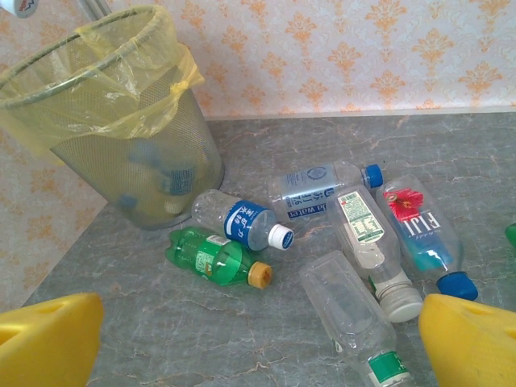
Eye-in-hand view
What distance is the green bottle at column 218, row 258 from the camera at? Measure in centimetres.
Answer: The camera is separated from the green bottle at column 218, row 258 by 39.6 cm.
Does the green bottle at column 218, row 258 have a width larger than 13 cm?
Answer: No
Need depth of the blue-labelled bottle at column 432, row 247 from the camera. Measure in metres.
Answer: The blue-labelled bottle at column 432, row 247 lies at roughly 0.328 m from the camera.
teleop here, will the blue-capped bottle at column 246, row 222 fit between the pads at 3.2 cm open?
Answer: No
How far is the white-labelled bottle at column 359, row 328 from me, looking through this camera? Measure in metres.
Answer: The camera is separated from the white-labelled bottle at column 359, row 328 by 0.291 m.
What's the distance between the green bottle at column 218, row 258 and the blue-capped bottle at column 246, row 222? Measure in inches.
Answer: distance from the green bottle at column 218, row 258 to the blue-capped bottle at column 246, row 222 is roughly 2.4 in
